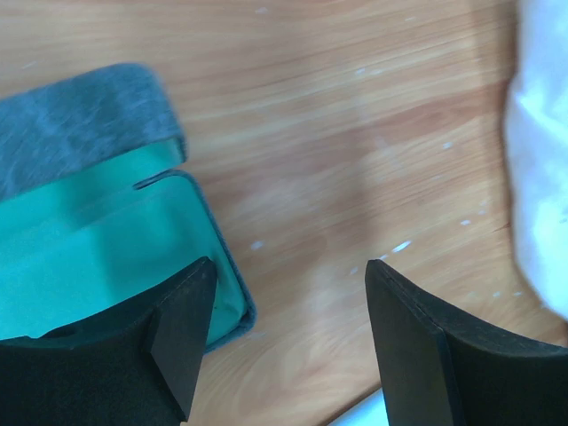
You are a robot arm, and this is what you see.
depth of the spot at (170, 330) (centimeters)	9.3
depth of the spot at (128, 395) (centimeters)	7.1
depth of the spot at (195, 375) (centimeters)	11.7
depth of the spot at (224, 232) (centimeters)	16.0
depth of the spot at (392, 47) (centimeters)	17.3
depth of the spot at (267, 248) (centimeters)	16.5
